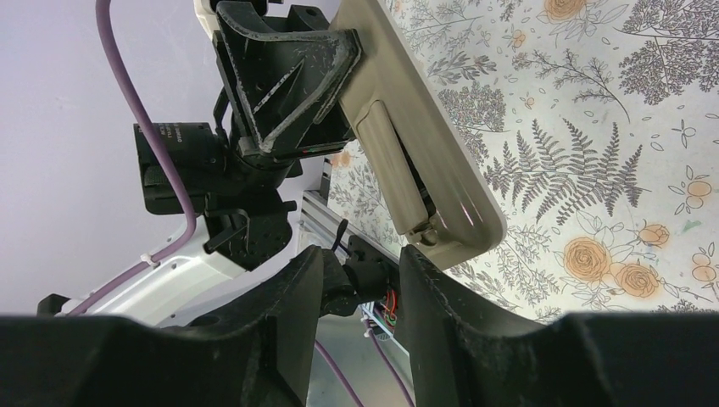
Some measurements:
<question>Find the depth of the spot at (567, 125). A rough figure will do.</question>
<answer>33 cm</answer>
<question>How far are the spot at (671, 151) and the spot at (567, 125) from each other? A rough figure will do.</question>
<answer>8 cm</answer>
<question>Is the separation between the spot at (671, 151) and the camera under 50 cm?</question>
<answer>yes</answer>
